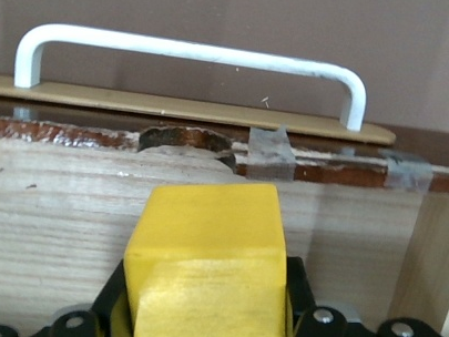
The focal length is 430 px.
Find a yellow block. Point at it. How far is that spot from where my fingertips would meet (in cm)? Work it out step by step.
Where the fingertips would meet: pixel (210, 277), depth ~ 16.4 cm
Yellow block: pixel (205, 253), depth ~ 12.9 cm
Ahead = object depth - fingertip depth = 12.9 - 16.4 = -3.5 cm
Right of the fingertips ~ 0.1 cm
Down from the fingertips ~ -2.0 cm
Straight-line distance = sqrt(ahead**2 + right**2 + down**2) = sqrt((-3.5)**2 + 0.1**2 + (-2.0)**2) = 4.0 cm
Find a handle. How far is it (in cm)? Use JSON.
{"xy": [28, 61], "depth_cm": 19.0}
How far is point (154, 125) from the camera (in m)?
0.181
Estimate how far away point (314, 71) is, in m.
0.202
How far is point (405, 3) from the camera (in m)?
0.348
